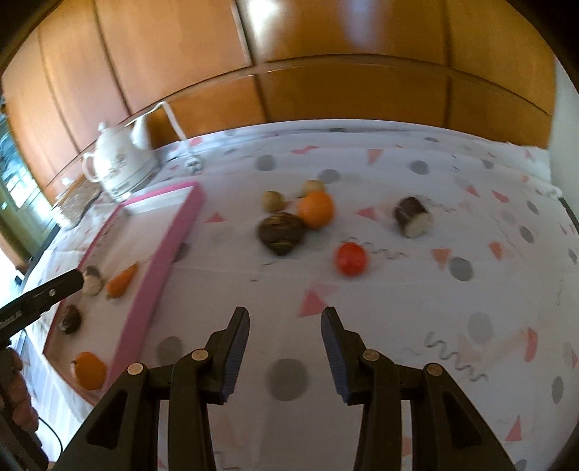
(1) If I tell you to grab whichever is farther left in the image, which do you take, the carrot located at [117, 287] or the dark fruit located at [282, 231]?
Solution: the carrot
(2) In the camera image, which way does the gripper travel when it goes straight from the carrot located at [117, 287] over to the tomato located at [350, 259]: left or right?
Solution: right
